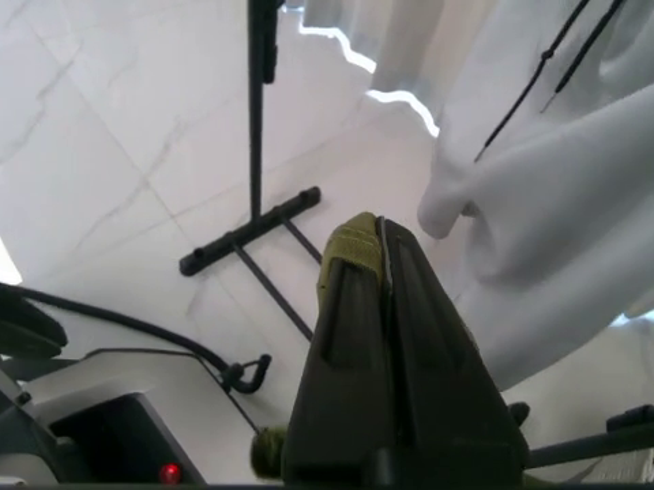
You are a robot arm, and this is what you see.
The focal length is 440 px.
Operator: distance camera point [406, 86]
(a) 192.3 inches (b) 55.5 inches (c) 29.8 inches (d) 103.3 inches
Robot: (b)
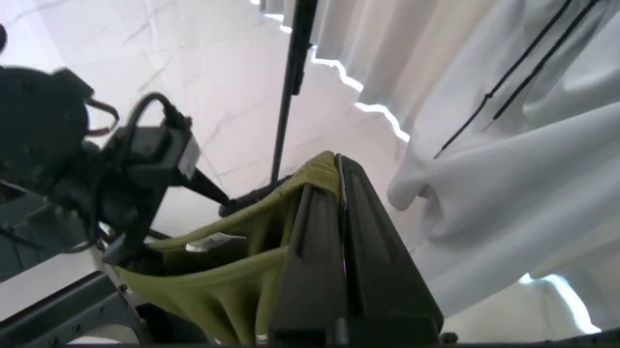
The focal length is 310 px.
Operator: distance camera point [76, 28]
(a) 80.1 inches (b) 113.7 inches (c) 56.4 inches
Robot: (c)
